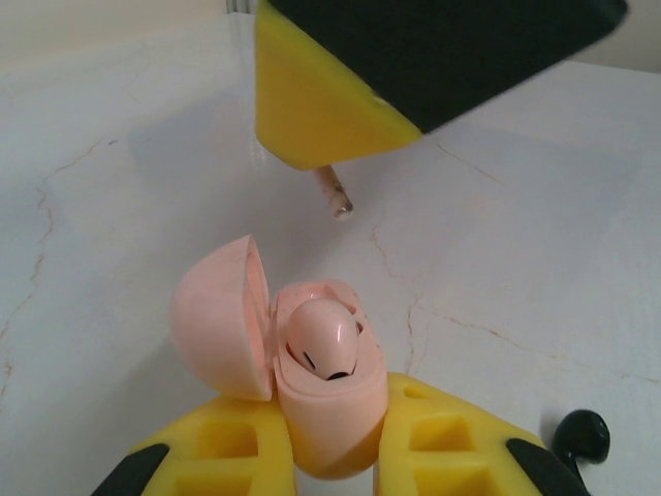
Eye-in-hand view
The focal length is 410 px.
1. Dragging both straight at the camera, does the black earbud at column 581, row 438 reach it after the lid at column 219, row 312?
Yes
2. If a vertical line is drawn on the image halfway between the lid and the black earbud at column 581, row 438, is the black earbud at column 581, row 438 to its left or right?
Right
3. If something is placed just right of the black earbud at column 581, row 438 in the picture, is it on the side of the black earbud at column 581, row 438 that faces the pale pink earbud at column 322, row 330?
No
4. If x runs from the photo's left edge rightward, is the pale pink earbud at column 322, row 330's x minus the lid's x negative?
No
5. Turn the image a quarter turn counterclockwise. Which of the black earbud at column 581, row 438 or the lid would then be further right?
The black earbud
